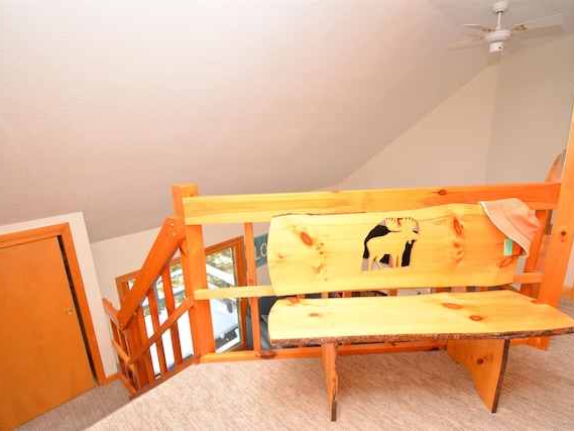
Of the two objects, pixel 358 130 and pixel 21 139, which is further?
pixel 358 130

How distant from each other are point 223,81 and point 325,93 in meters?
1.11

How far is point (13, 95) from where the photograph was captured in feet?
5.06

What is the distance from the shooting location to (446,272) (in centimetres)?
134

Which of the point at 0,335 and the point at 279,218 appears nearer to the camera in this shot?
the point at 279,218

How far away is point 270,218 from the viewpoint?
132 centimetres

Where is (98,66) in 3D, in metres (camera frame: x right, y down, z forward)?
(-1.00, -0.79, 1.61)

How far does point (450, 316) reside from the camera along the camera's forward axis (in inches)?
47.3

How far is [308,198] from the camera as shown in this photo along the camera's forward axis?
133 centimetres

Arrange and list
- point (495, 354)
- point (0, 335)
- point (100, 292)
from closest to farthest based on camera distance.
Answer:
point (495, 354) → point (0, 335) → point (100, 292)

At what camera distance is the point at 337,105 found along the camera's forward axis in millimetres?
3155

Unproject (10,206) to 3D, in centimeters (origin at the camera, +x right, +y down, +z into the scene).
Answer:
(-210, -7, 231)

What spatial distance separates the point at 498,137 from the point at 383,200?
4.02 metres

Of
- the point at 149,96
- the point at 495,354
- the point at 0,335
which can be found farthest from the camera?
the point at 0,335

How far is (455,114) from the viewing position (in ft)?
15.0

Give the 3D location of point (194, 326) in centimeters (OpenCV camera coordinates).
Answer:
(-48, 57, 156)

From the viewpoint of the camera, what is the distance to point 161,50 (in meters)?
1.71

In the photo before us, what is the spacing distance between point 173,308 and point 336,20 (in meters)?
2.12

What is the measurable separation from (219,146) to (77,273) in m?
1.86

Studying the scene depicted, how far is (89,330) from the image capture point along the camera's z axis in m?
3.14

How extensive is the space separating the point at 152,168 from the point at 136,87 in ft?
2.98

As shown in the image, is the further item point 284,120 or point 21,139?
point 284,120

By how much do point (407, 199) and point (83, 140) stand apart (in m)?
2.02
